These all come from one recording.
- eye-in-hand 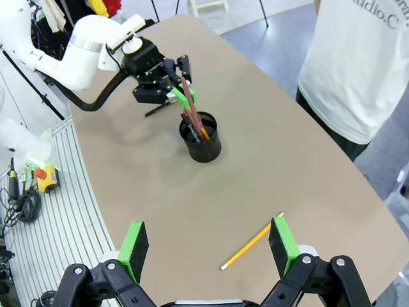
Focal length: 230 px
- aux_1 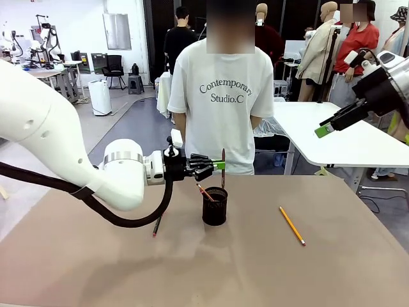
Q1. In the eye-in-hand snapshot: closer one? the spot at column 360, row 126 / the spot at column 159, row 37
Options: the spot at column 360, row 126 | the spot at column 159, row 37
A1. the spot at column 360, row 126

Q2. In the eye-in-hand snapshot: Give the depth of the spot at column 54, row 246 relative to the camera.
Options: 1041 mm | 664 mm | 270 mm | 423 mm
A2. 664 mm

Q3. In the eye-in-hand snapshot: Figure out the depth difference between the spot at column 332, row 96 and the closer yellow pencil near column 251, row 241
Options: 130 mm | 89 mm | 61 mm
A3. 130 mm

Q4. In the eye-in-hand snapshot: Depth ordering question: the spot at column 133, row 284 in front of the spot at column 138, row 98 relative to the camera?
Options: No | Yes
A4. Yes

